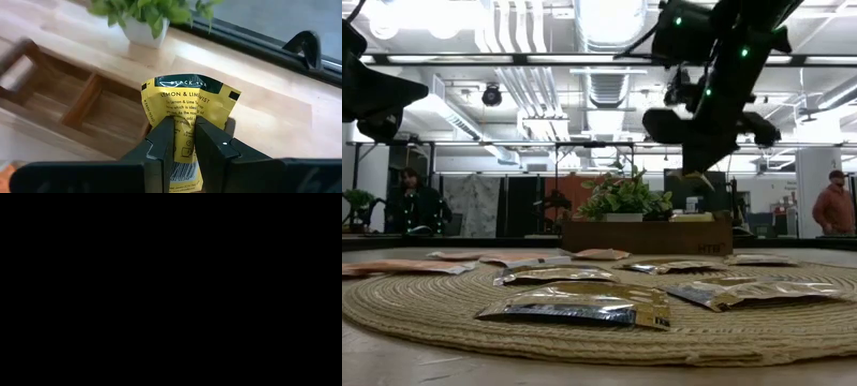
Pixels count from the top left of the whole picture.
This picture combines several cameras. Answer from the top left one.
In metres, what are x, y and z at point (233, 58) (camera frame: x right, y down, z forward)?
(0.105, -0.062, 0.288)

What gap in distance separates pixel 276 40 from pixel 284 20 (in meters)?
0.307

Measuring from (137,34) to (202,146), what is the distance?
21.1cm

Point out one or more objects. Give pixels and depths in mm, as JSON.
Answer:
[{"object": "yellow packet", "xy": [187, 108], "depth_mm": 99}]

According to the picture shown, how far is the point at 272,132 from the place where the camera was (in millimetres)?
238

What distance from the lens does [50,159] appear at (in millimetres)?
195

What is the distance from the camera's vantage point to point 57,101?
0.219 metres

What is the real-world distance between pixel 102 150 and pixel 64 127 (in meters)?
0.043

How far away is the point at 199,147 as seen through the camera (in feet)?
0.306

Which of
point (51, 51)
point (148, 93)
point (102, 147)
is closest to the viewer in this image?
point (148, 93)

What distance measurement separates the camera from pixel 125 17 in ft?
0.607

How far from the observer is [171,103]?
0.099 meters

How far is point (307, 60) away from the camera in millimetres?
270

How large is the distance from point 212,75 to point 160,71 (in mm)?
81

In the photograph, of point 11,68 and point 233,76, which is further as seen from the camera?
point 233,76

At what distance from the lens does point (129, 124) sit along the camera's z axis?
8.52 inches

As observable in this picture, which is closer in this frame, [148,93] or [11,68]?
[148,93]

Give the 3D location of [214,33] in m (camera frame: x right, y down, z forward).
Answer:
(0.073, -0.102, 0.284)
